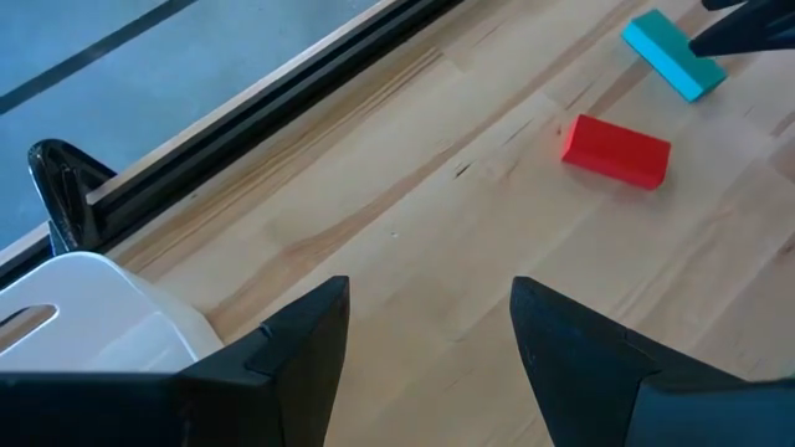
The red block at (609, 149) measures 3.2 centimeters across.
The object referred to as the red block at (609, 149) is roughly 6.3 centimeters long.
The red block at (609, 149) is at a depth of 25.5 centimeters.
